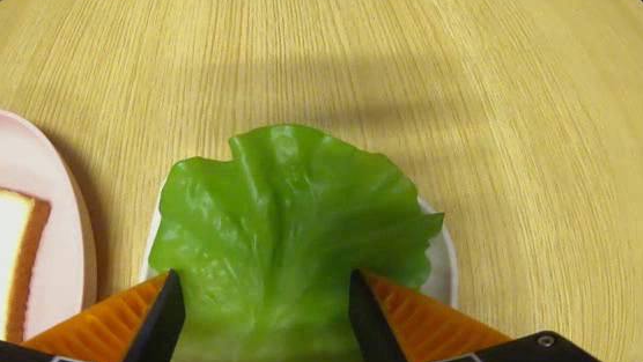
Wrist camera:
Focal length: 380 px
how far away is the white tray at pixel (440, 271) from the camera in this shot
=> roughly 15.6 centimeters
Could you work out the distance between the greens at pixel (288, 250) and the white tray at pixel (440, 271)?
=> roughly 6.7 centimeters
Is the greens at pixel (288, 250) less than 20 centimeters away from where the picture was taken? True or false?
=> true
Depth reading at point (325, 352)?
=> roughly 13.3 centimeters
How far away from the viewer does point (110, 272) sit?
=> roughly 16.5 centimeters
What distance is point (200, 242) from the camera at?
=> roughly 14.4 centimeters
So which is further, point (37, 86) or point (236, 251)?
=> point (37, 86)
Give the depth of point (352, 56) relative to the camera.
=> roughly 22.1 centimeters
